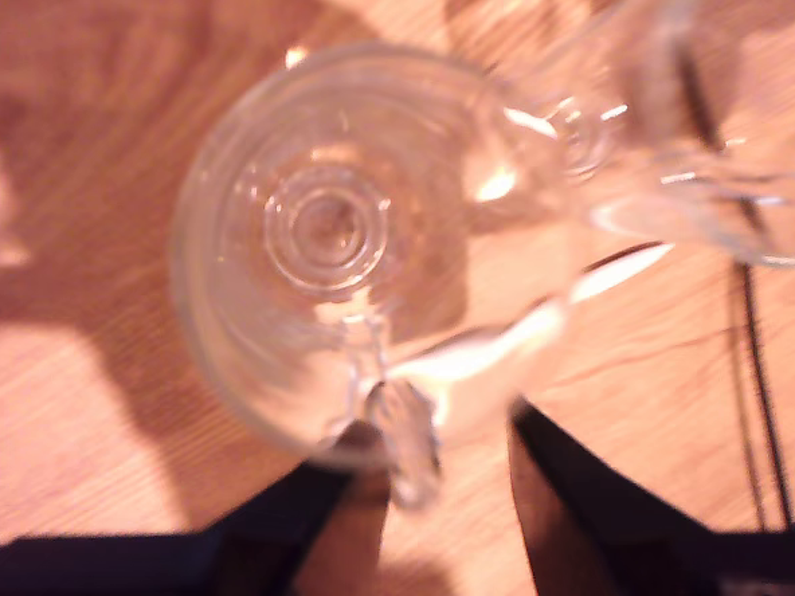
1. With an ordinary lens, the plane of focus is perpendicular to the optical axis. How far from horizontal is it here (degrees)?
16 degrees
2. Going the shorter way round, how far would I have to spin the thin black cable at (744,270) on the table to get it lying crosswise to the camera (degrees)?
82 degrees
